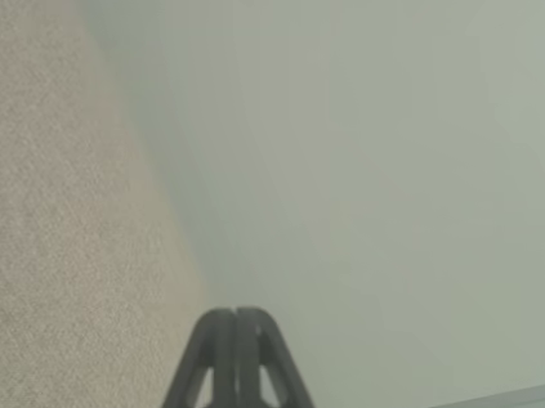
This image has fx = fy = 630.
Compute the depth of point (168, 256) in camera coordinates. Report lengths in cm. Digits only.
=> 38.2
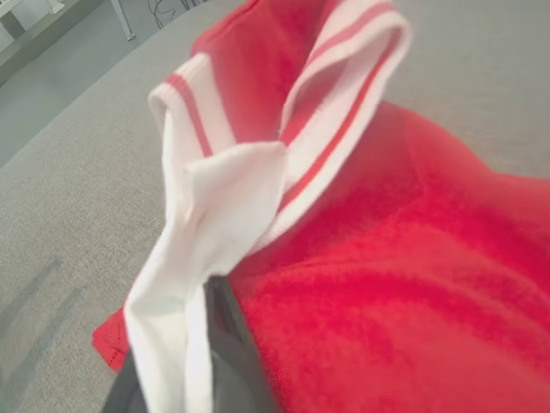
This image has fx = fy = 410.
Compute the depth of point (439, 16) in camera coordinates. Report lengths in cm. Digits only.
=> 33.5
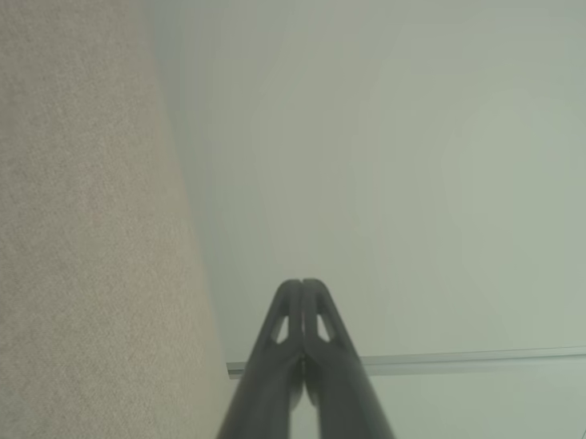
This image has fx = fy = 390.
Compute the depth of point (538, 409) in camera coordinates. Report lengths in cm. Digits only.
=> 81.6
